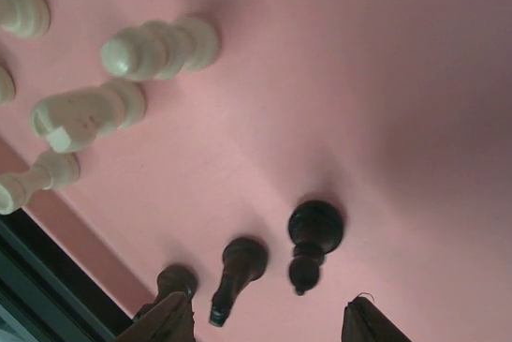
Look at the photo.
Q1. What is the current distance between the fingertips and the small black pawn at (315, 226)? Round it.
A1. 3 cm

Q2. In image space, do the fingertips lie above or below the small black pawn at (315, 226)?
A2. below

